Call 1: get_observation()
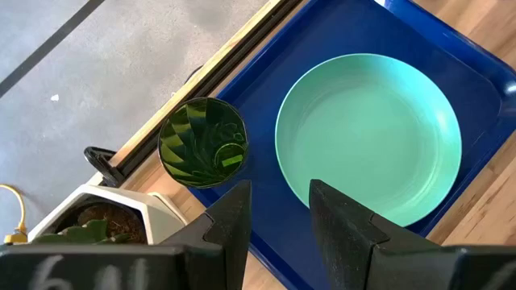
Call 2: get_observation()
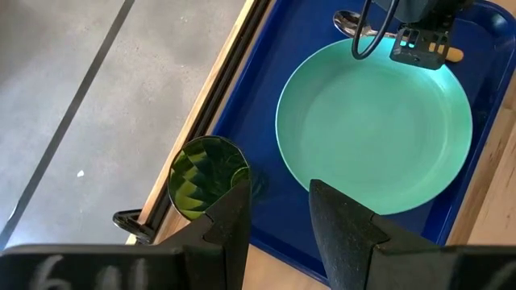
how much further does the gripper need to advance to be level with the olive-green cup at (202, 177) Around 19.5 centimeters.
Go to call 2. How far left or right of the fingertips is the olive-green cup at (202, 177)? Left 8.2 centimeters.
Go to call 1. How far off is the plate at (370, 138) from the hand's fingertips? Around 33.2 centimeters.
